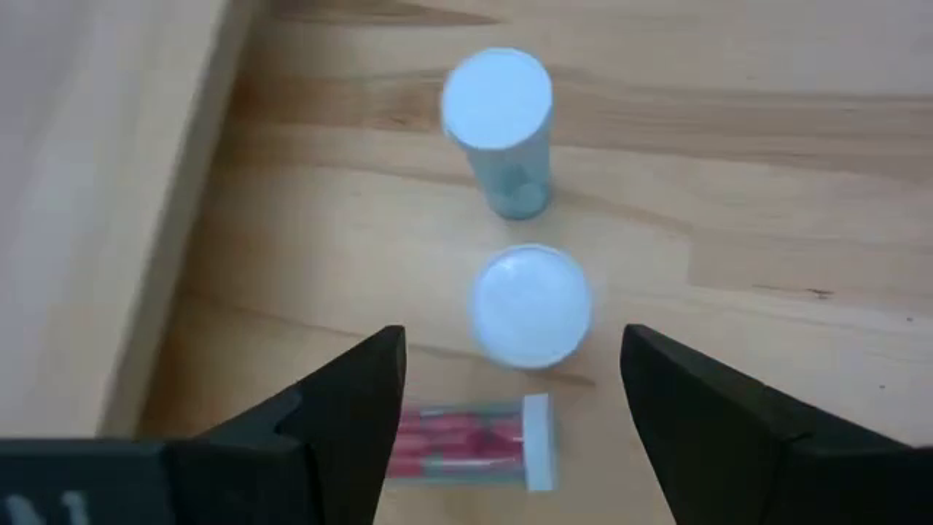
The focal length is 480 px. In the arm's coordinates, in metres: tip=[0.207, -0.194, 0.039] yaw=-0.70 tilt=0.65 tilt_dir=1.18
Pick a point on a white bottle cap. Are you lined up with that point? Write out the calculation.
White bottle cap: at (532, 299)
Where the gripper would land, going straight down: (519, 344)
Offset right in the picture: about 0.005 m
Offset up in the picture: about 0.008 m
Picture right, in the arm's axes = (cos(yaw), sin(yaw)) = (cos(-0.70), sin(-0.70)) = (0.765, -0.644)
Picture up, in the arm's axes = (-sin(yaw), cos(yaw)) = (0.644, 0.765)
Move = offset right * picture right + offset up * picture up = 0.005 * (0.765, -0.644) + 0.008 * (0.644, 0.765) = (0.009, 0.003) m
New position = tip + move = (0.207, -0.194) + (0.009, 0.003) = (0.216, -0.191) m
Distance to move = sqrt(0.009^2 + 0.003^2) = 0.009 m
Lined up (within 0.02 m)? 0.009 < 0.02, so yes
